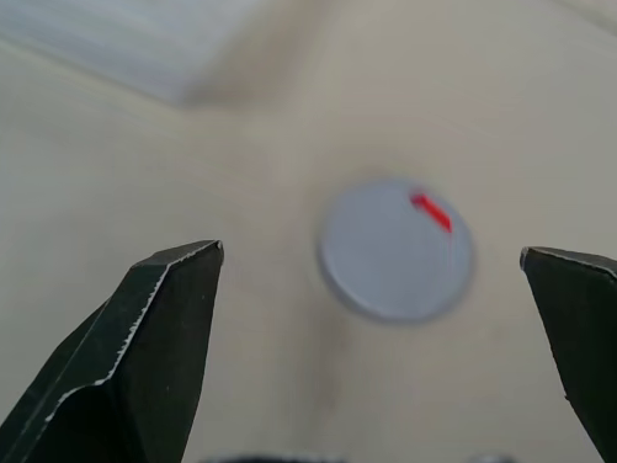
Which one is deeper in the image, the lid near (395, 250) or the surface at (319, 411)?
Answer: From the camera's viewpoint, the farther of the surface at (319, 411) and the lid near (395, 250) is the lid near (395, 250).
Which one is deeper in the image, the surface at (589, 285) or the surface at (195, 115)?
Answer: From the camera's viewpoint, the farther of the surface at (195, 115) and the surface at (589, 285) is the surface at (195, 115).
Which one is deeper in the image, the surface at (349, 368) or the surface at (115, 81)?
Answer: From the camera's viewpoint, the farther of the surface at (115, 81) and the surface at (349, 368) is the surface at (115, 81).
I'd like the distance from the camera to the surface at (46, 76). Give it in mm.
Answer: In this image, the depth of the surface at (46, 76) is roughly 199 mm.
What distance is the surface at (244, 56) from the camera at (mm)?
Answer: Looking through the camera, the surface at (244, 56) is about 210 mm away.
